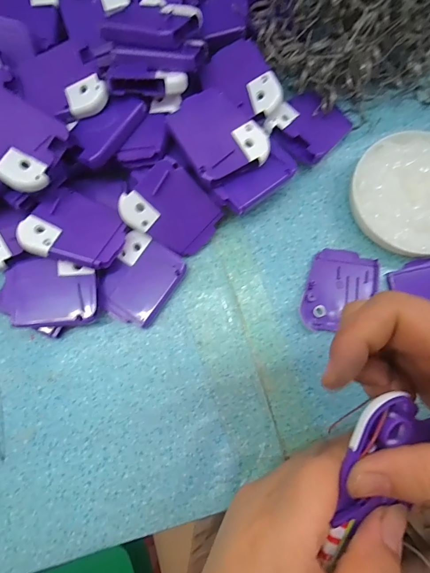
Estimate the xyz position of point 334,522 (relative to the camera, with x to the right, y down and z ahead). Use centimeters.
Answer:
(5.0, 9.8, 13.9)

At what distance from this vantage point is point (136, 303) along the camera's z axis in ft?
0.778

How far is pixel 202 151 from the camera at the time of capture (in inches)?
8.69

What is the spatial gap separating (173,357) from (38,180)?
0.145m

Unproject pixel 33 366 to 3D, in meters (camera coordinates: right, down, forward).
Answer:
(-0.131, 0.058, 0.242)

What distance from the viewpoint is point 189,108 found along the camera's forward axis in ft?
0.751

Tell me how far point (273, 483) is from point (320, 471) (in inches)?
0.82

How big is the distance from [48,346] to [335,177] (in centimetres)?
25.1

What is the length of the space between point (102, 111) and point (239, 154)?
0.332 ft

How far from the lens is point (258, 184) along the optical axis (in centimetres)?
23.1

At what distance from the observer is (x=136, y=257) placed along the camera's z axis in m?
0.243

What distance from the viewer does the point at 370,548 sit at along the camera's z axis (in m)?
0.132

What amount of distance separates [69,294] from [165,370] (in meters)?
0.084

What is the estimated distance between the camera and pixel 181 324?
24.5cm

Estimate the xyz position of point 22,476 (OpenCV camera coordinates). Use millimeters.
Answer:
(-131, 130, 230)

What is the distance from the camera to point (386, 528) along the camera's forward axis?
13.6 centimetres

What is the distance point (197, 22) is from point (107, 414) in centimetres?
28.5

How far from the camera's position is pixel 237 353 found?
239 mm
